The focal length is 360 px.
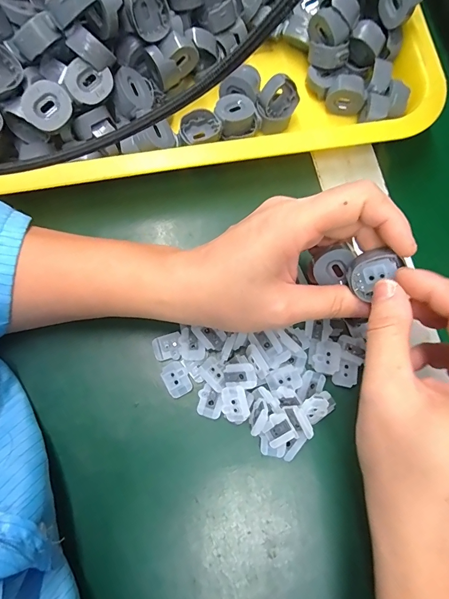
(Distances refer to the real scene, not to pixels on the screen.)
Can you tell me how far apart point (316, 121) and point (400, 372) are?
22.6cm

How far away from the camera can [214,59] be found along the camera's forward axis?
0.899 ft

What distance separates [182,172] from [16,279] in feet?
0.450

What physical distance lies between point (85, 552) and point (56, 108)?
10.68 inches

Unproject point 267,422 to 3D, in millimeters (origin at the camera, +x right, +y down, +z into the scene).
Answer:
(26, 75, 216)

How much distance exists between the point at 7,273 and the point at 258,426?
16.5 cm

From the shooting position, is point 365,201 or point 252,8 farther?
point 252,8

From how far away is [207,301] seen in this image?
18.9 centimetres

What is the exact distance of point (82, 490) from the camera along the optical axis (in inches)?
8.62

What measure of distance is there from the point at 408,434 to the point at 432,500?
0.027 meters

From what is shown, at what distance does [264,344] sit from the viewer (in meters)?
0.226

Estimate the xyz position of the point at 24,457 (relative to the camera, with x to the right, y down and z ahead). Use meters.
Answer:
(-0.109, 0.086, 0.194)

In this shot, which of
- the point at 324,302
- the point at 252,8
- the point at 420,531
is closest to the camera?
the point at 420,531

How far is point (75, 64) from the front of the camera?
0.736 feet

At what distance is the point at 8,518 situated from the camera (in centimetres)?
16.5

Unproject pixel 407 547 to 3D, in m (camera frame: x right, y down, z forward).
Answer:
(0.077, 0.105, 0.148)

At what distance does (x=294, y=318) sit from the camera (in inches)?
7.37

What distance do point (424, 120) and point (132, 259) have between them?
0.719 feet

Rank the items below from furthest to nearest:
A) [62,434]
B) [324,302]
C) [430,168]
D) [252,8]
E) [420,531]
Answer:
[430,168] → [252,8] → [62,434] → [324,302] → [420,531]

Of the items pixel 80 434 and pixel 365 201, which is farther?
pixel 80 434

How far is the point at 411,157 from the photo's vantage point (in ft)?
0.991

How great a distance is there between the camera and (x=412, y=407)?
0.147 m

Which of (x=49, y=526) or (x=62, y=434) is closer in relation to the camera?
(x=49, y=526)
